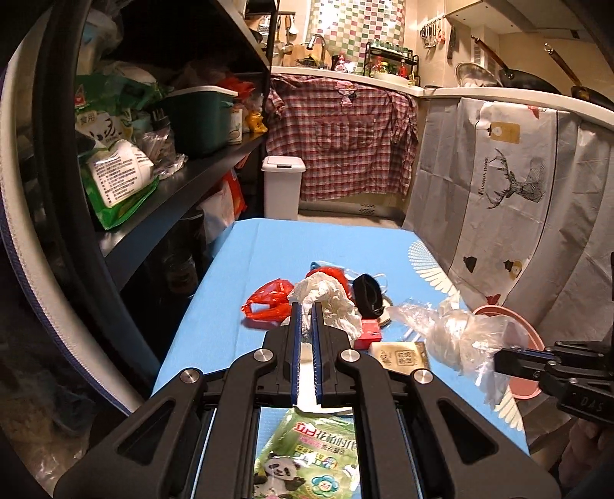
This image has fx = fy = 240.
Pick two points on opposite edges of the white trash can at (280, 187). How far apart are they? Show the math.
True size ≈ 16.6 cm
Edge pixels: (264, 187), (300, 188)
Size in pixels = sqrt((300 - 264)^2 + (188 - 187)^2) = 36 px
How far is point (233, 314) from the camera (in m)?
0.313
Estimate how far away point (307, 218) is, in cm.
134.1
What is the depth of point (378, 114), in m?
1.061
